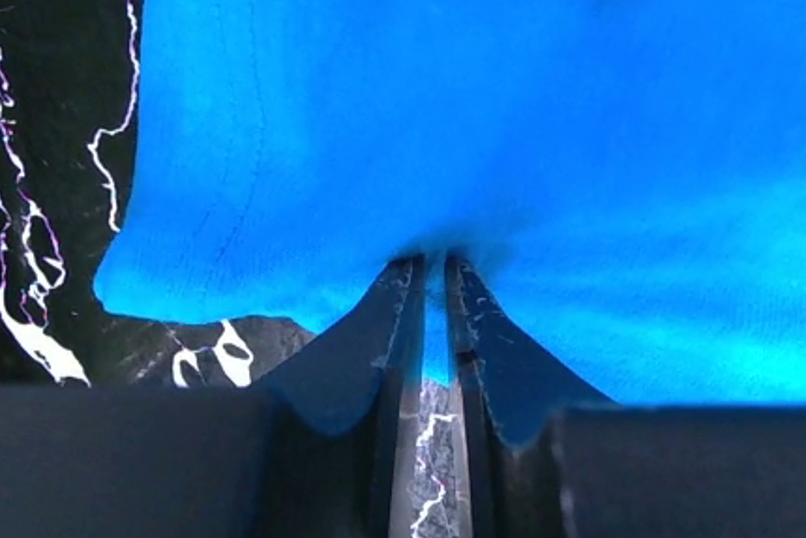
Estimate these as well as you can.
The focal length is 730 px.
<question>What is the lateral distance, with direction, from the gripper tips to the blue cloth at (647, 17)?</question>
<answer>right 3.5 cm</answer>
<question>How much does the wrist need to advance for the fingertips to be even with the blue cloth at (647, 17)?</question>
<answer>1.6 cm</answer>
